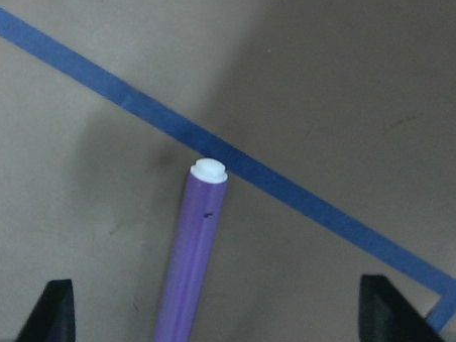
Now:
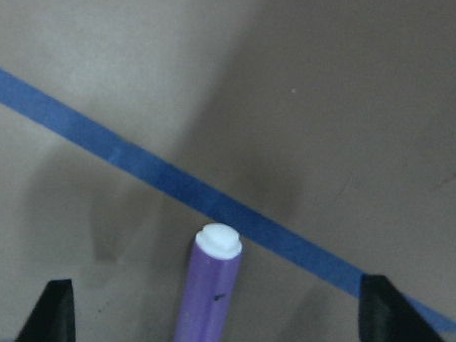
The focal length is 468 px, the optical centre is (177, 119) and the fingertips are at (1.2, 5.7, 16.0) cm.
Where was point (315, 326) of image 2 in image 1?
[287, 248]
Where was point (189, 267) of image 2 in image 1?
[184, 194]
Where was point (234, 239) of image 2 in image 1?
[221, 170]
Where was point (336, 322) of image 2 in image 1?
[304, 245]
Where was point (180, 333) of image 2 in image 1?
[177, 247]
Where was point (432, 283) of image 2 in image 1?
[383, 212]
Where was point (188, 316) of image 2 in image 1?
[183, 232]
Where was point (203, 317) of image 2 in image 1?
[195, 232]
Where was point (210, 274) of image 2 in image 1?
[201, 196]
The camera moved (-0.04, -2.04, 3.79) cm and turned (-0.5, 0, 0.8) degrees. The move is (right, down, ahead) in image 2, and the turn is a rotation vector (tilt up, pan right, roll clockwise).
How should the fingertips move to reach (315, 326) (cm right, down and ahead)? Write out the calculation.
Same point in image 1: (287, 248)
Lens distortion: small
Without the rotation = (287, 248) rotated by (0.5, 0, -0.8) degrees = (288, 242)
Disparity in y = 242 - 326 = -84 px
Pixels from centre = 242 - 119 = 123 px
Depth = (focal length * move down - pixels from centre * move ahead) / disparity = (468 * (-2.04) - 123 * 3.79) / (-84) = (-954.72 - 466.17) / (-84) = -1420.89 / (-84) = 16.9 cm
Right of the camera = (x - centre x) * depth / focal length = (315 - 177) * 16.9 / 468 = 5.0 cm
Down from the camera = (y - centre y) * depth / focal length = (326 - 119) * 16.9 / 468 = 7.5 cm
Offset = (right, down, depth) - fingertips = (5.0, 7.5, 16.9) - (1.2, 5.7, 16.0) = (3.8, 1.8, 0.9) cm
Between the fingers? no
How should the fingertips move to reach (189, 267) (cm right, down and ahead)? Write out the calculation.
Same point in image 1: (184, 194)
Lens distortion: small
Without the rotation = (184, 194) rotated by (0.5, 0, -0.8) degrees = (185, 190)
Disparity in y = 190 - 267 = -77 px
Pixels from centre = 190 - 119 = 71 px
Depth = (focal length * move down - pixels from centre * move ahead) / disparity = (468 * (-2.04) - 71 * 3.79) / (-77) = (-954.72 - 269.09) / (-77) = -1223.81 / (-77) = 15.9 cm
Right of the camera = (x - centre x) * depth / focal length = (189 - 177) * 15.9 / 468 = 0.4 cm
Down from the camera = (y - centre y) * depth / focal length = (267 - 119) * 15.9 / 468 = 5.0 cm
Offset = (right, down, depth) - fingertips = (0.4, 5.0, 15.9) - (1.2, 5.7, 16.0) = (-0.8, -0.7, -0.1) cm
Between the fingers? yes
